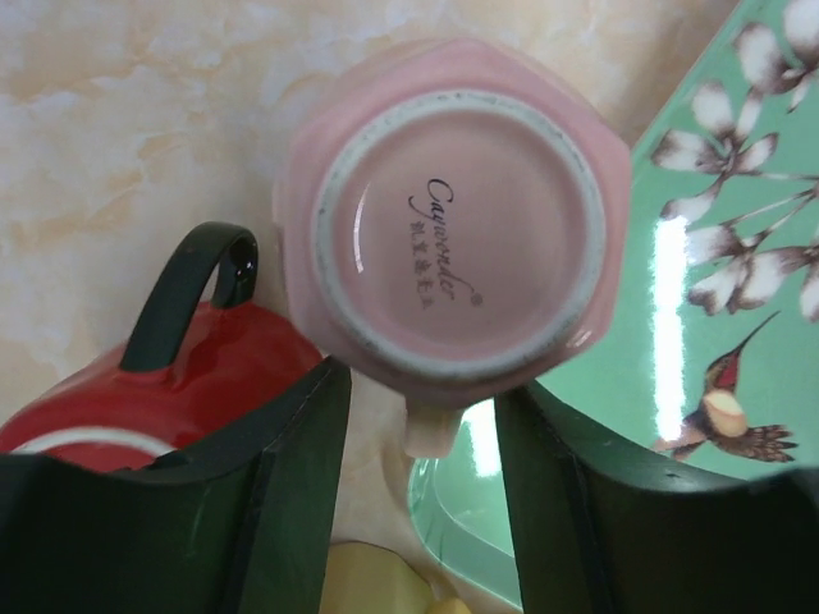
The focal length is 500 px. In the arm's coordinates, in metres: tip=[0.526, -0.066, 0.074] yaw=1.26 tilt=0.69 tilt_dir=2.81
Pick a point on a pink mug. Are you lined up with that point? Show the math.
Pink mug: at (451, 195)
Going straight down, the gripper lands at: (419, 333)
Offset right in the image ~ 0.006 m
Offset up in the image ~ 0.050 m
Image right, in the arm's axes = (cos(yaw), sin(yaw)) = (cos(1.26), sin(1.26)) = (0.306, 0.952)
Image up, in the arm's axes = (-sin(yaw), cos(yaw)) = (-0.952, 0.306)
Move = offset right * image right + offset up * image up = 0.006 * (0.306, 0.952) + 0.050 * (-0.952, 0.306) = (-0.046, 0.021) m
New position = tip + move = (0.526, -0.066) + (-0.046, 0.021) = (0.480, -0.045) m
Distance to move = sqrt((-0.046)**2 + 0.021**2) = 0.051 m
Lined up (within 0.02 m)? 0.051 >= 0.02, so no
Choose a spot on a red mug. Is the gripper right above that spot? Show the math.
Red mug: at (200, 363)
Going straight down, the gripper lands at: (419, 333)
Offset right in the image ~ -0.058 m
Offset up in the image ~ 0.008 m (as if seen from straight overhead; perspective puts the point's pixel below the landing spot)
Image right, in the arm's axes = (cos(yaw), sin(yaw)) = (cos(1.26), sin(1.26)) = (0.306, 0.952)
Image up, in the arm's axes = (-sin(yaw), cos(yaw)) = (-0.952, 0.306)
Move = offset right * image right + offset up * image up = -0.058 * (0.306, 0.952) + 0.008 * (-0.952, 0.306) = (-0.025, -0.053) m
New position = tip + move = (0.526, -0.066) + (-0.025, -0.053) = (0.501, -0.119) m
Distance to move = sqrt((-0.025)**2 + (-0.053)**2) = 0.059 m
Lined up (within 0.02 m)? 0.059 >= 0.02, so no
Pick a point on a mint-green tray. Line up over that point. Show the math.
Mint-green tray: at (700, 374)
Going straight down, the gripper lands at: (419, 333)
Offset right in the image ~ 0.114 m
Offset up in the image ~ -0.018 m
Image right, in the arm's axes = (cos(yaw), sin(yaw)) = (cos(1.26), sin(1.26)) = (0.306, 0.952)
Image up, in the arm's axes = (-sin(yaw), cos(yaw)) = (-0.952, 0.306)
Move = offset right * image right + offset up * image up = 0.114 * (0.306, 0.952) + (-0.018) * (-0.952, 0.306) = (0.052, 0.103) m
New position = tip + move = (0.526, -0.066) + (0.052, 0.103) = (0.578, 0.037) m
Distance to move = sqrt(0.052**2 + 0.103**2) = 0.115 m
Lined up already (within 0.02 m)? 0.115 >= 0.02, so no
